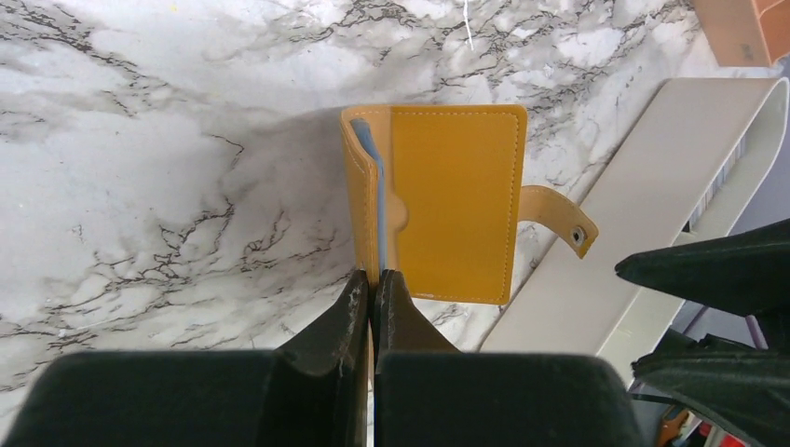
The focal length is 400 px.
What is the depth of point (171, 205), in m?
0.167
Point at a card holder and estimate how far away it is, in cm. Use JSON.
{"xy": [440, 199], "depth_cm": 19.0}
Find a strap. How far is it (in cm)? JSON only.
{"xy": [547, 209], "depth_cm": 20.1}
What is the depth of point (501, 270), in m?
0.202
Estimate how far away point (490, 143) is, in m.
0.174
